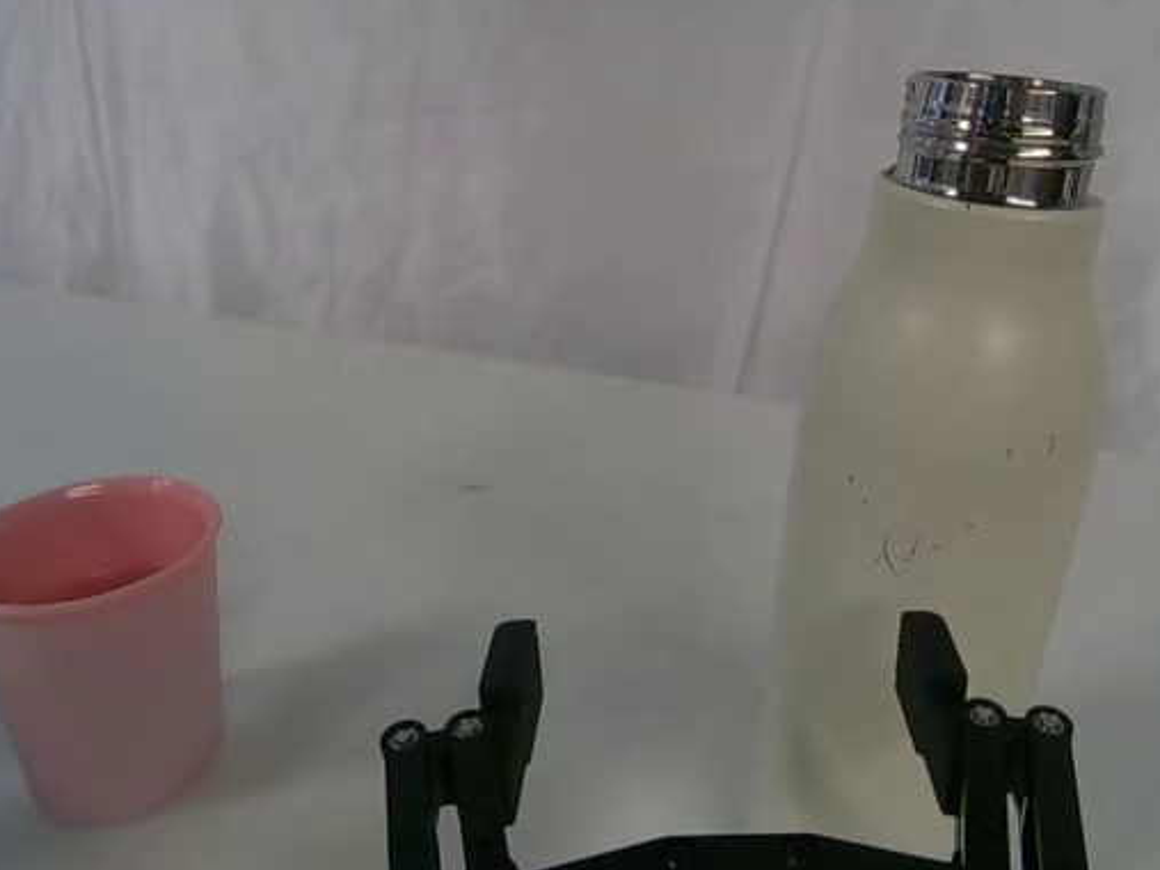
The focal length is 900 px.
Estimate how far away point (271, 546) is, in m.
0.396
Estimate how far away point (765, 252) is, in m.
0.602
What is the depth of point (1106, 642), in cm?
37.0
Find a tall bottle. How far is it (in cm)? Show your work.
Pixel: (955, 406)
Endpoints: (800, 435), (1088, 484)
Apparent span = sqrt((1088 - 800)^2 + (484 - 435)^2) = 292 px
Actual span: about 6.8 cm
Distance = focal length * actual span / apparent span = 900 * 6.8 / 292 = 21.0 cm
